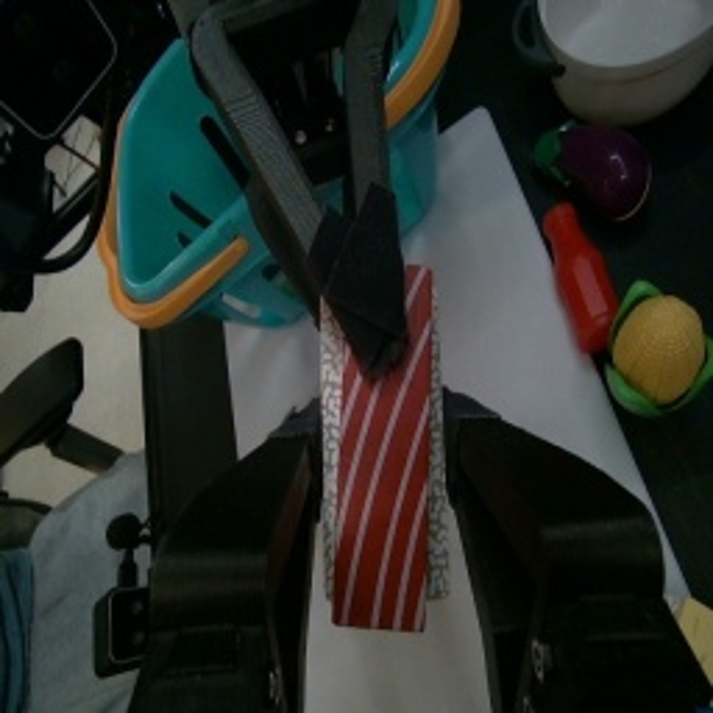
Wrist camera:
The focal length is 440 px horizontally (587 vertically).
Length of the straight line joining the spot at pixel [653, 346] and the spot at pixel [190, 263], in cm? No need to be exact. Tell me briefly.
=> Approximately 26 cm.
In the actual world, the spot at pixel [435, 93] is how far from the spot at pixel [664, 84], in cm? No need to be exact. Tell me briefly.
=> approx 18 cm
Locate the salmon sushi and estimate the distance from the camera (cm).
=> [388, 525], 11 cm
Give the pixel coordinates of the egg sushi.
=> I'd need a view that shows the egg sushi, and this one doesn't.
